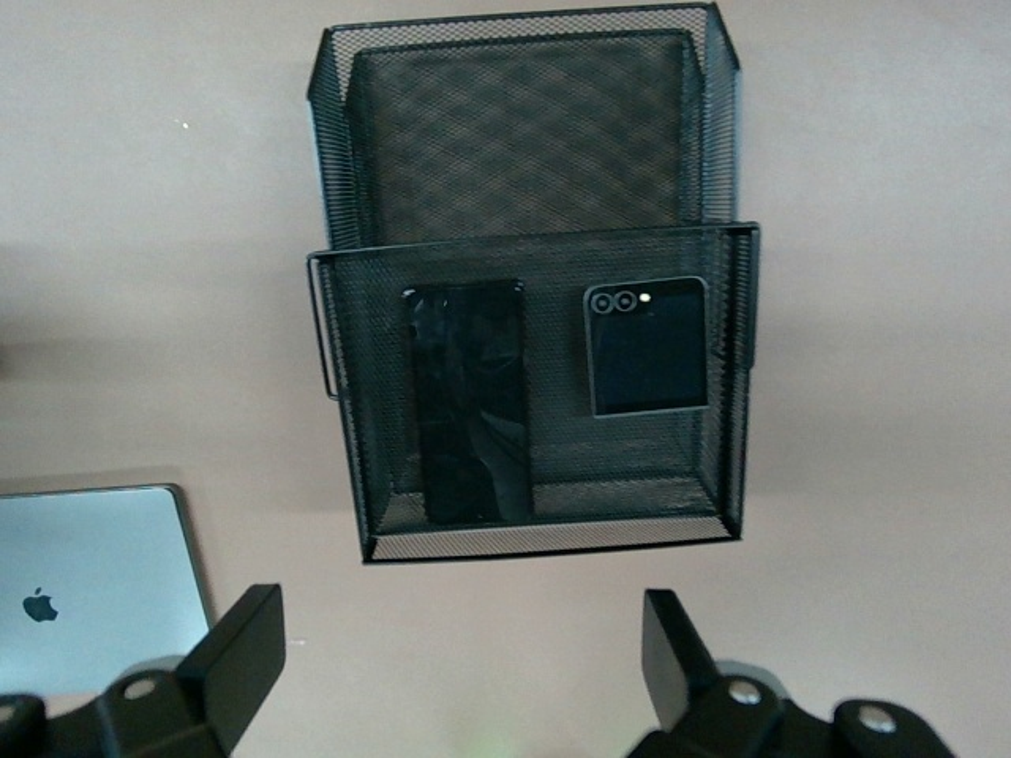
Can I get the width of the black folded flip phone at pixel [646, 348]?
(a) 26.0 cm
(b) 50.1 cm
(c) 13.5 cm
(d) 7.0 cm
(d) 7.0 cm
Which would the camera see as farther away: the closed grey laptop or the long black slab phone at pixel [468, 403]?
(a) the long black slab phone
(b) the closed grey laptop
(b) the closed grey laptop
